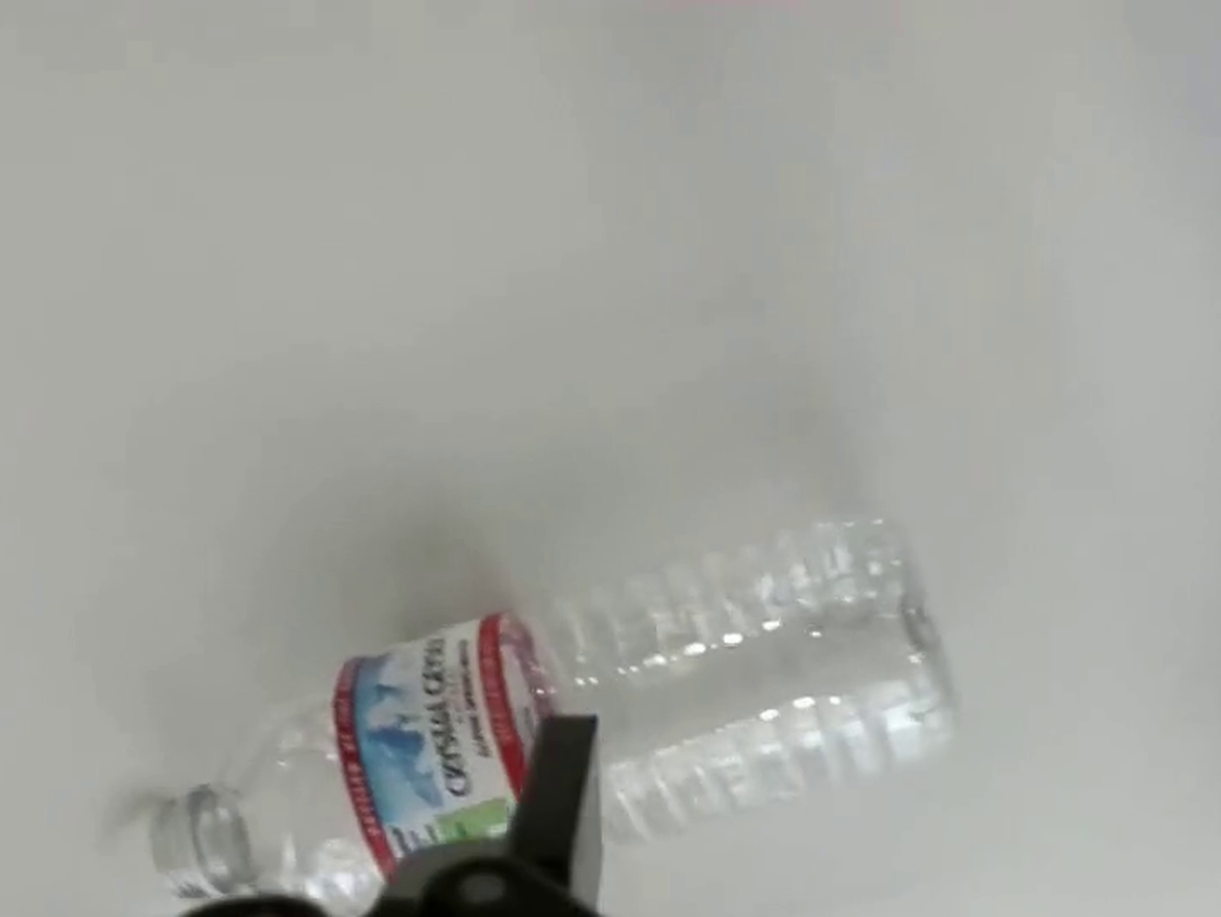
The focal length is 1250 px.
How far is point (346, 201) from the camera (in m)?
0.313
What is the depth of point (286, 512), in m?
0.326
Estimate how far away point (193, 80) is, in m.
0.308
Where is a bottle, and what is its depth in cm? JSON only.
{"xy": [754, 666], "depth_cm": 32.5}
